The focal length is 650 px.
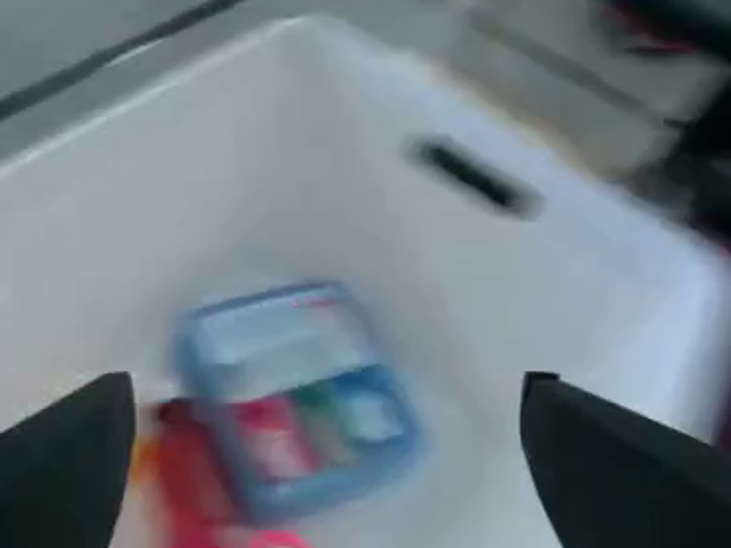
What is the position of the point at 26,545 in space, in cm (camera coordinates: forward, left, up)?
(6.4, 3.7, -2.9)

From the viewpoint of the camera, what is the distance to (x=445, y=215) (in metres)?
0.435

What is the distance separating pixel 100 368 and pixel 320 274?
0.614 feet

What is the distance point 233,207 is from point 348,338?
5.27 inches

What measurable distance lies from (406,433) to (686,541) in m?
0.389

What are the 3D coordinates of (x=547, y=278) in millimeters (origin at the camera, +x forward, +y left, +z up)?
(420, -111, -4)

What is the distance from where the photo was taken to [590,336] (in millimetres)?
422

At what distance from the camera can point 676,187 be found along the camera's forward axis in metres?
0.622

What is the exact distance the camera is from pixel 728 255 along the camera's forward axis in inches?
23.23

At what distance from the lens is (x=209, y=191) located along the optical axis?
17.82 inches

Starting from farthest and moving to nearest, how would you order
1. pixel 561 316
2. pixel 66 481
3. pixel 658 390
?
pixel 561 316 → pixel 658 390 → pixel 66 481

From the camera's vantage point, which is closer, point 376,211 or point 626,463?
point 626,463

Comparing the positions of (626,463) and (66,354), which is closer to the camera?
(626,463)

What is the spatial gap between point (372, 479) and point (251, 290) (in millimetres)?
197

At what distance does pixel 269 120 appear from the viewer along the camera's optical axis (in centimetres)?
45.4

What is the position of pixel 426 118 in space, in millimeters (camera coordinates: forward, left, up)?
(410, -35, 96)

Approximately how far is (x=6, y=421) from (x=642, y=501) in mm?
393

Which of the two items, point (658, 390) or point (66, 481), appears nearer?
point (66, 481)

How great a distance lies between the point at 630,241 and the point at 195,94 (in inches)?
10.57

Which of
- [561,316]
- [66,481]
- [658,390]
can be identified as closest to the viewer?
[66,481]

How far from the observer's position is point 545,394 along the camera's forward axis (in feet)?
0.340

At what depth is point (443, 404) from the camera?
0.523 m

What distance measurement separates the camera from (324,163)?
465 mm
